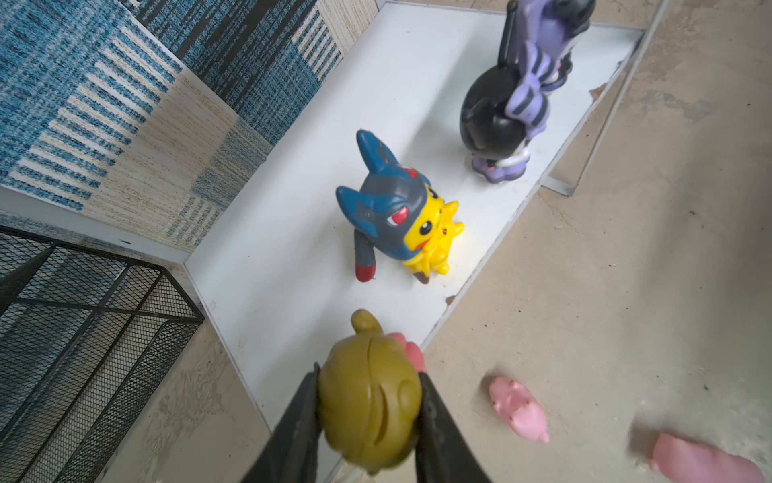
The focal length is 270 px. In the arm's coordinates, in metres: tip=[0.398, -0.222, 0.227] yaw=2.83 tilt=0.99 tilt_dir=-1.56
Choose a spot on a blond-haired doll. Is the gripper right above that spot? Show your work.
Blond-haired doll: at (370, 401)
Spot straight below the gripper: (368, 389)
Error right in the image ≈ 0.009 m
Error up in the image ≈ -0.001 m
Image right, in the arm's axes = (cos(yaw), sin(yaw)) = (cos(2.83), sin(2.83)) = (-0.952, 0.307)
Image up, in the arm's axes = (-sin(yaw), cos(yaw)) = (-0.307, -0.952)
Move = error right · image right + error up · image up = 0.009 · (-0.952, 0.307) + (-0.001) · (-0.307, -0.952) = (-0.008, 0.004) m
New position = tip + move = (0.398, -0.222) + (-0.008, 0.004) = (0.390, -0.218) m
Distance to move = √((-0.008)² + 0.004²) = 0.009 m
Lined up (within 0.02 m)? 0.009 < 0.02, so yes
